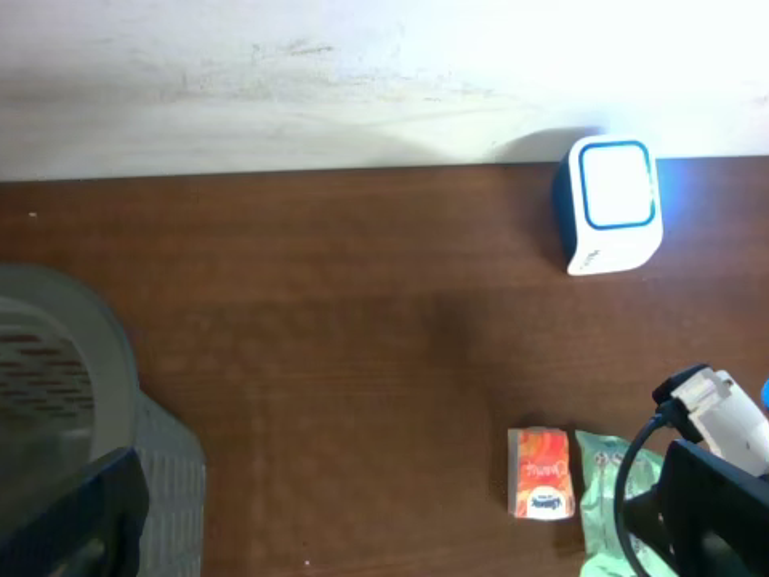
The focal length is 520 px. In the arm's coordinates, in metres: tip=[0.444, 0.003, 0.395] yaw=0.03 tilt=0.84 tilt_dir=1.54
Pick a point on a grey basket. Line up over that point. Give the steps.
Grey basket: pixel (18, 399)
Going straight down, the gripper lands at: (376, 491)
Gap right in the picture ~ -0.277 m
Gap up in the picture ~ 0.062 m
Picture right, in the arm's axes = (cos(yaw), sin(yaw)) = (cos(0.03), sin(0.03)) = (1.000, 0.030)
Picture up, in the arm's axes = (-sin(yaw), cos(yaw)) = (-0.030, 1.000)
Move = gap right * picture right + gap up * picture up = -0.277 * (1.000, 0.030) + 0.062 * (-0.030, 1.000) = (-0.279, 0.054) m
Target = tip + move = (0.444, 0.003) + (-0.279, 0.054) = (0.165, 0.057) m
Length of the move = sqrt((-0.279)**2 + 0.054**2) = 0.284 m
Already lined up (within 0.02 m)? 0.284 >= 0.02, so no
